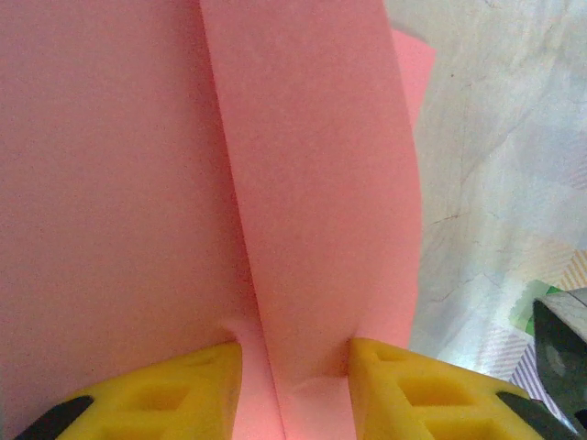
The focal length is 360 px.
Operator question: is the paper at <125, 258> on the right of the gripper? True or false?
False.
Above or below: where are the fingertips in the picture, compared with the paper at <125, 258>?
Below.
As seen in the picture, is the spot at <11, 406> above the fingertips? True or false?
False.
